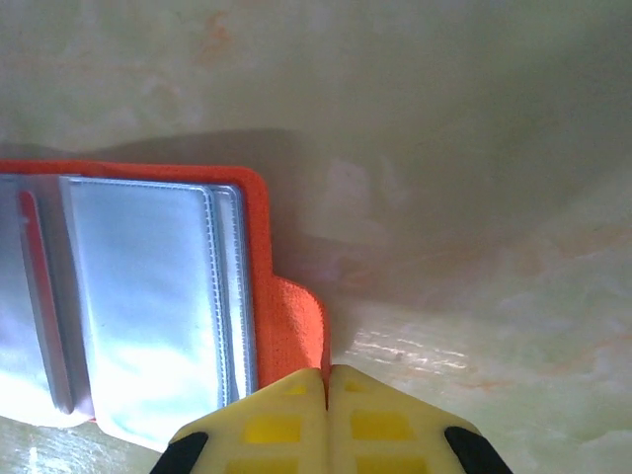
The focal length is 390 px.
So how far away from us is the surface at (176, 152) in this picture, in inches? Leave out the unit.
4.8
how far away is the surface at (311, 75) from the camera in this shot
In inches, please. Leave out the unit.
4.2
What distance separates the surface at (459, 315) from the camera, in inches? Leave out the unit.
4.5
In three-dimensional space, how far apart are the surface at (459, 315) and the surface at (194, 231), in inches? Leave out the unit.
3.2
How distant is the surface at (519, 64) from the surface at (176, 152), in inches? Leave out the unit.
3.9
